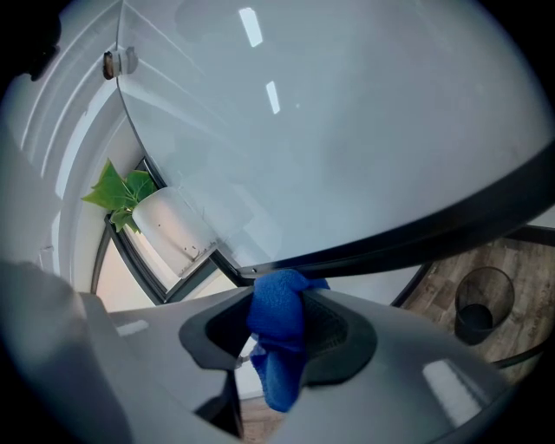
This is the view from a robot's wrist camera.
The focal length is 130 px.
### Looking from the camera, how much further away is the point at (202, 238) than the point at (229, 300)? Round it.
0.07 m.

### Hey, which is nearer the camera, the point at (165, 221) or the blue cloth at (279, 338)?
The blue cloth at (279, 338).

### need distance the point at (204, 283) to the blue cloth at (279, 338)
Round it.
0.89 m.

### What depth does the camera see the point at (204, 283) at? Round it.
0.75 m.

